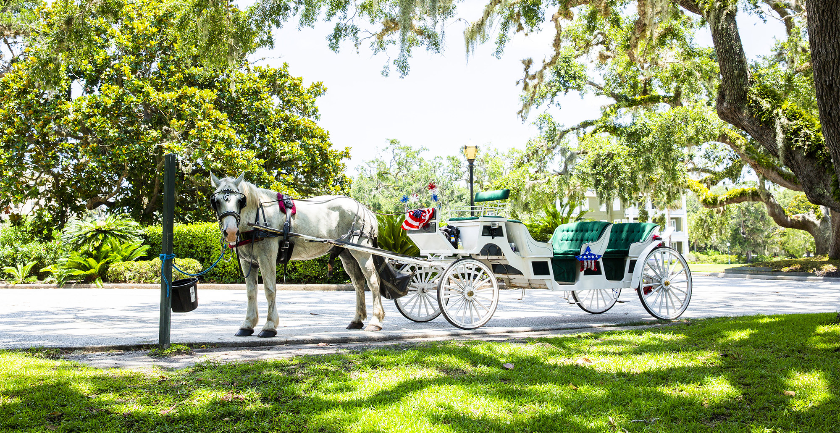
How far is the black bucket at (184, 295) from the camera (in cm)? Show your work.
Endpoints: (185, 278), (185, 312)
True size ≈ 34.6 cm
Size in pixels = 312 − 278 = 34 px
Focal length ≈ 540 px
Depth = focal length × true size / size in pixels = 540 × 34.6 / 34 = 549.5 cm
